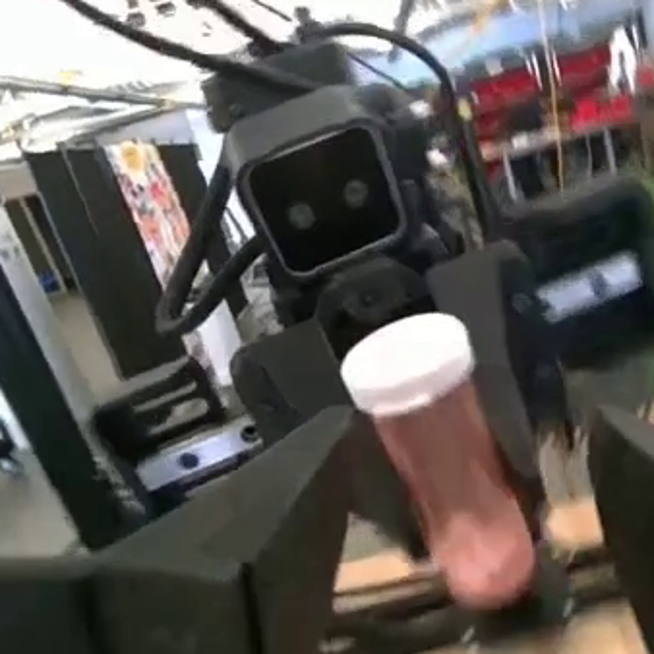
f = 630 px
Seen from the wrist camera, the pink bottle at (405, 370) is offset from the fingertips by 13 mm left.
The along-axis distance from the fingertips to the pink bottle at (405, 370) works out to 23 mm.
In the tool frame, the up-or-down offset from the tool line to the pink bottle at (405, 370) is 1 mm up.
